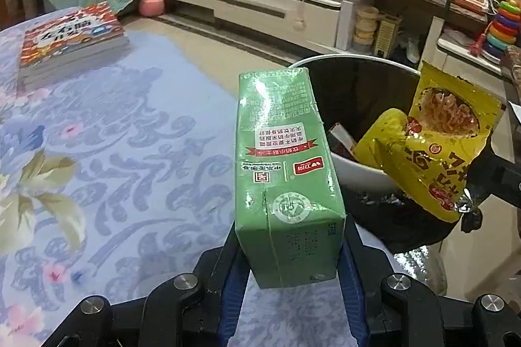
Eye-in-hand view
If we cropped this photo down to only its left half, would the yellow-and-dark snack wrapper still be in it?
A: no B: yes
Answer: A: no
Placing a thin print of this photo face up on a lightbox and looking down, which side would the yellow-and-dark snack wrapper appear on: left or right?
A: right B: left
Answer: A: right
